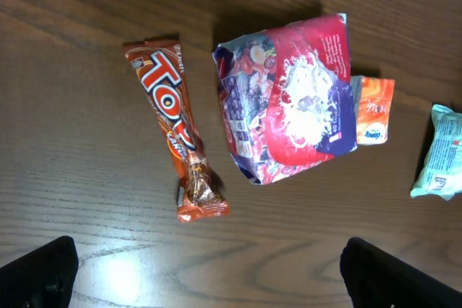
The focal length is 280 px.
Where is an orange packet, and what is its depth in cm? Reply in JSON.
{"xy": [153, 56], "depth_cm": 23.4}
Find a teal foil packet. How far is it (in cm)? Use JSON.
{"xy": [444, 180], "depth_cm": 37.8}
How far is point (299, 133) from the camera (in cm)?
24.4
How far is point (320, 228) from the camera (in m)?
0.35
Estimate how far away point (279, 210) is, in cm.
32.9
